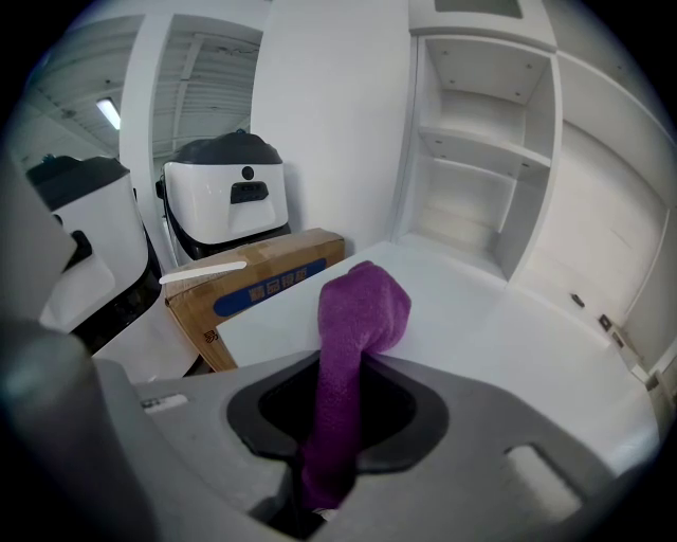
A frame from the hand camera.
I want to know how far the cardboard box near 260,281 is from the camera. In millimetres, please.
413 mm.
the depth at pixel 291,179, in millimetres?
831 mm.
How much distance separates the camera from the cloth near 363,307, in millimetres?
104 mm.
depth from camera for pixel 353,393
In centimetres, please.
8.1 cm.
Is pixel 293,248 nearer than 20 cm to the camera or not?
No.
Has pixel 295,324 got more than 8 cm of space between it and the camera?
Yes.
